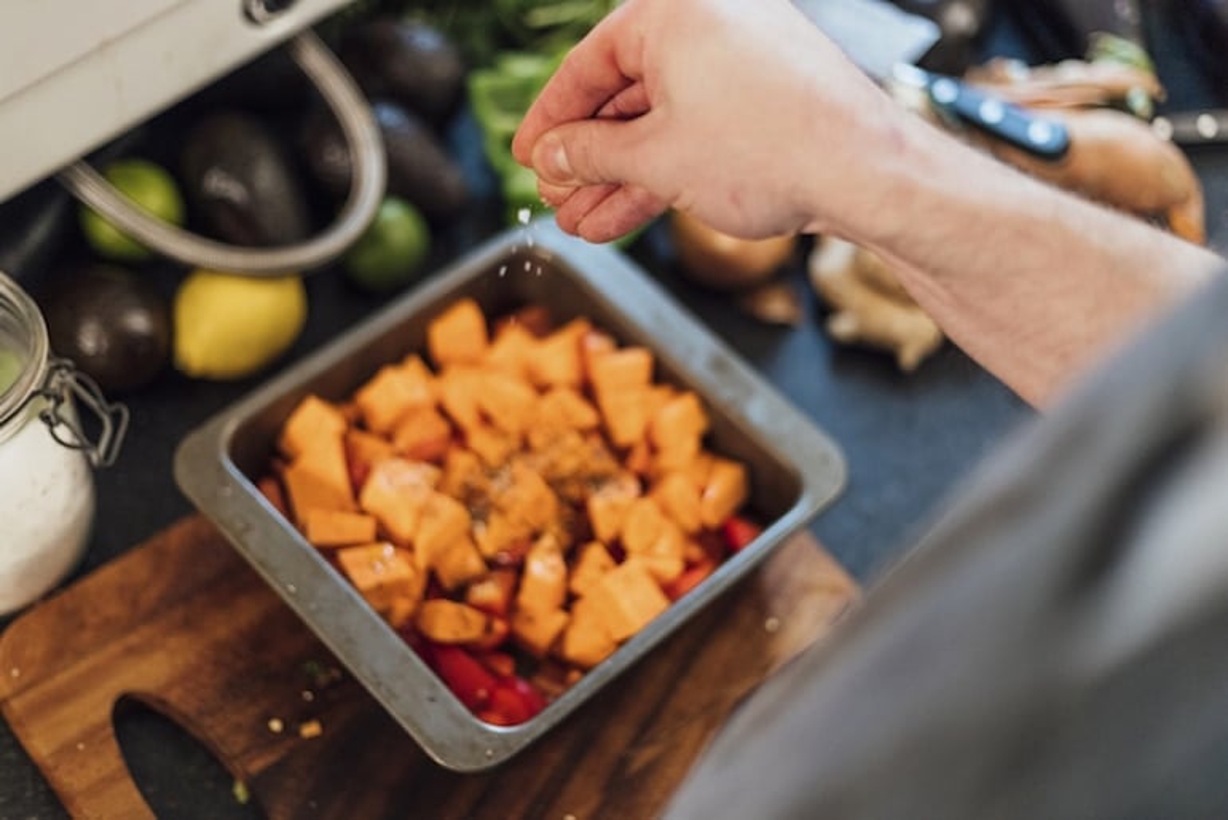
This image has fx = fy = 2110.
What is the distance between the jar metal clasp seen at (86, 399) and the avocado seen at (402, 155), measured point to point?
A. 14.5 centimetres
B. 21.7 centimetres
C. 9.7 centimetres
B
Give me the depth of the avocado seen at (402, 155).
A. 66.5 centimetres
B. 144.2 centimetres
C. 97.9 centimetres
C
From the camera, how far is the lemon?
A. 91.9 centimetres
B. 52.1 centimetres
A
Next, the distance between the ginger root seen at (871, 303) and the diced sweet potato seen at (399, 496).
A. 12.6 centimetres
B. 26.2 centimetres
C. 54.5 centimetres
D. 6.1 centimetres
B
